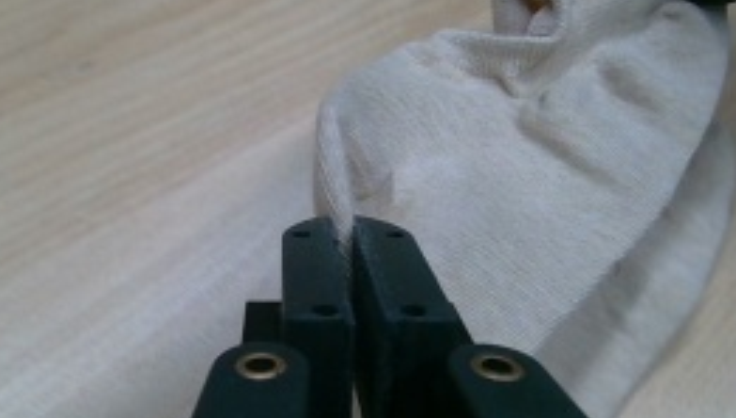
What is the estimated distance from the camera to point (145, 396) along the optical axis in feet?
0.469

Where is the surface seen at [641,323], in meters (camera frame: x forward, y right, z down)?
(0.177, 0.074, 0.031)

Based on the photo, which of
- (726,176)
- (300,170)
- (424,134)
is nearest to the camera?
(424,134)

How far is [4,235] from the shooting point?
0.159 meters

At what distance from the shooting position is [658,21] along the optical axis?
193mm

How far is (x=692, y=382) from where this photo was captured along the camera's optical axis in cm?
17.7

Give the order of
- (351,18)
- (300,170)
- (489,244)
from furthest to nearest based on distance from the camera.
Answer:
(351,18)
(300,170)
(489,244)

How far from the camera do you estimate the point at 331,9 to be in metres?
0.241

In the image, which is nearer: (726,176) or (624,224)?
(624,224)

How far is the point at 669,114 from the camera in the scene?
0.582ft

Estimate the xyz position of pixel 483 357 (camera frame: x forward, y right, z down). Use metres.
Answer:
(0.076, 0.014, 0.018)

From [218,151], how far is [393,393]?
0.131m

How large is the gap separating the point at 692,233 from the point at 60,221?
187 millimetres

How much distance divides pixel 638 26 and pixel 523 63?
39 mm

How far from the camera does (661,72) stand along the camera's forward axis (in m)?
0.183

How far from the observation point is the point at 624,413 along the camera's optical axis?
16.7cm

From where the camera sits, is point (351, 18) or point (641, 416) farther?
point (351, 18)

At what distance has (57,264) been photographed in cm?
15.8

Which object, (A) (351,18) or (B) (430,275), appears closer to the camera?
(B) (430,275)

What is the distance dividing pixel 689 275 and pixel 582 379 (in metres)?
0.051

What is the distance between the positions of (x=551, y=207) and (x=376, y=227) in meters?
0.057

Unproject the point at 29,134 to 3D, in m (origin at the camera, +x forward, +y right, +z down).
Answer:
(0.181, -0.106, -0.024)

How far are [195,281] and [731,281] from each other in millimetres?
161
